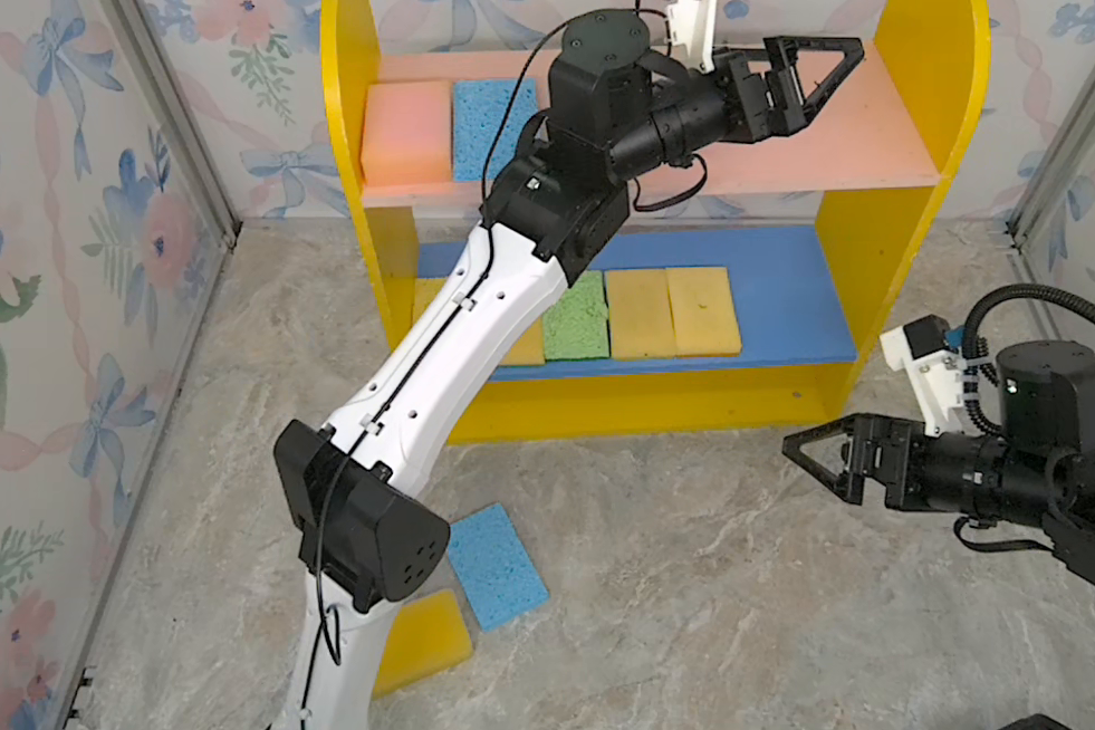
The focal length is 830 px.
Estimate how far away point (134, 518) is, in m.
0.99
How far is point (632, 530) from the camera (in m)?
0.93
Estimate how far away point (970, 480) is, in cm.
57.8
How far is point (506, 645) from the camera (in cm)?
85.7
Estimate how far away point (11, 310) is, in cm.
79.4
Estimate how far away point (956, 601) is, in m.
0.89
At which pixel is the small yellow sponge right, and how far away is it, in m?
(703, 315), 0.922 m
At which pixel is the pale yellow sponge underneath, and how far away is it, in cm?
(642, 320), 91.7 cm
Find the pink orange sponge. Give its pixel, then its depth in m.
(411, 123), 0.705 m
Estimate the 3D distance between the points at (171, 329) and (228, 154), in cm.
25.5
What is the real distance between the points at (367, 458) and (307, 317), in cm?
67.0
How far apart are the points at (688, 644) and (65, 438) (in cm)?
69.2
